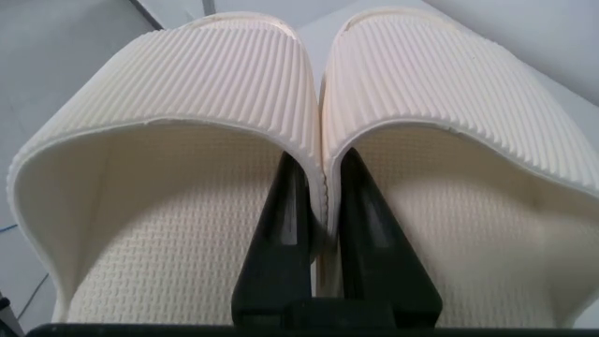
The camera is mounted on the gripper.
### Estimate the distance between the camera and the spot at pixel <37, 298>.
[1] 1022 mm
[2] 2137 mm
[1] 1022 mm

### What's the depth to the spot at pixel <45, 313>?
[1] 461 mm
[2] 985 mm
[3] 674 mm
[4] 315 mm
[2] 985 mm

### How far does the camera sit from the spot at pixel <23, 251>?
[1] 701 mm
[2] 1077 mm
[2] 1077 mm

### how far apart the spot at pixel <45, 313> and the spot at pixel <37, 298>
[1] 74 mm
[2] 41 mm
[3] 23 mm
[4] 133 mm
[1] 74 mm

